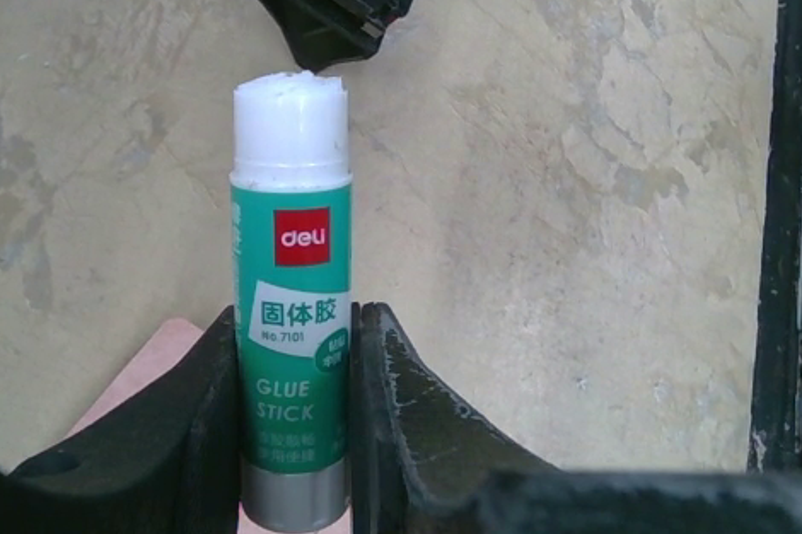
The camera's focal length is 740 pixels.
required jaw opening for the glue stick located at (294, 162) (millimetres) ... 18
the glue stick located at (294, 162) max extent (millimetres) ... 75
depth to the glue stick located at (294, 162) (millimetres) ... 110
